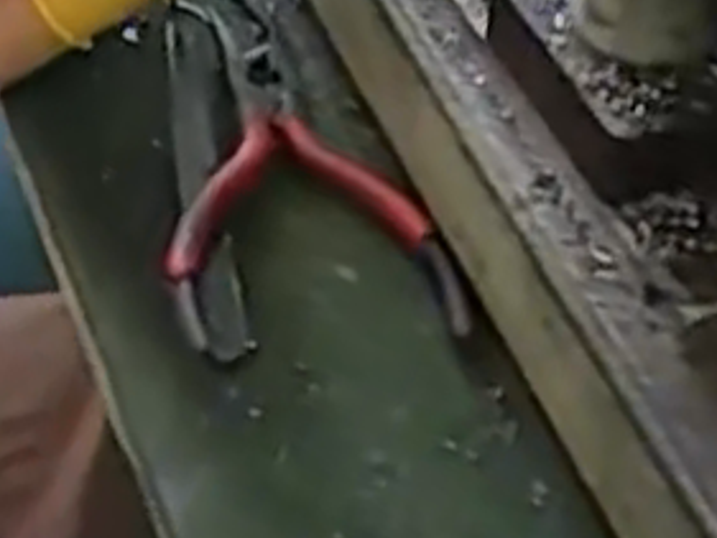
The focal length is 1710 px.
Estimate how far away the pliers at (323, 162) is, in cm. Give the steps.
Opposite edges: (184, 1), (186, 293)
Real size parallel to the image plane ≈ 7.5 cm
Apparent size = √((186 - 184)² + (293 - 1)²) = 292 px
Depth = focal length × real size / apparent size = 1710 × 7.5 / 292 = 43.9 cm
